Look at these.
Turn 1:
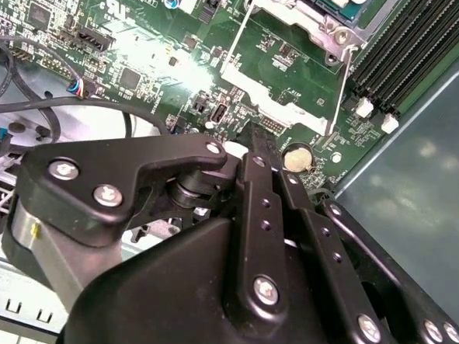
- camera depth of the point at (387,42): 17.3 cm
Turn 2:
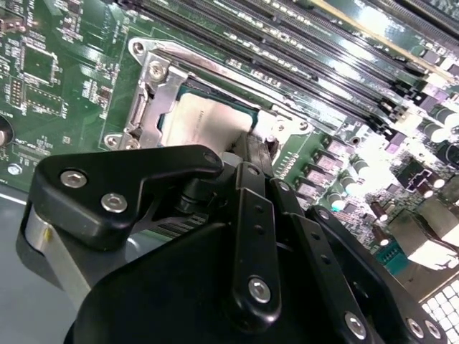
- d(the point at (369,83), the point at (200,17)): 9.0 cm
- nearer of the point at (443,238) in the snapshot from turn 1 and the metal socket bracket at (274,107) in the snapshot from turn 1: the metal socket bracket at (274,107) in the snapshot from turn 1
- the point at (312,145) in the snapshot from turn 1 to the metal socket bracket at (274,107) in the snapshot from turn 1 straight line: 4.1 cm
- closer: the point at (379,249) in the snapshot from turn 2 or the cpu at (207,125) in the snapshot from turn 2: the cpu at (207,125) in the snapshot from turn 2
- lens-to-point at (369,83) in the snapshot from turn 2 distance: 14.3 cm
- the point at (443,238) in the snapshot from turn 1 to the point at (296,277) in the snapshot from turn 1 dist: 21.2 cm
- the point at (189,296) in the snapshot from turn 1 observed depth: 6.5 cm
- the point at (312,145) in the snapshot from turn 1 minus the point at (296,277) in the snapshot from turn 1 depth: 13.0 cm
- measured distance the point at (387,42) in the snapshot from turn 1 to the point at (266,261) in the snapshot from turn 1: 16.1 cm
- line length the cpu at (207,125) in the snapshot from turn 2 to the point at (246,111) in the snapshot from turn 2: 2.2 cm
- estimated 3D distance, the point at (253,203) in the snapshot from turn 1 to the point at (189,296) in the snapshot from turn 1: 3.7 cm
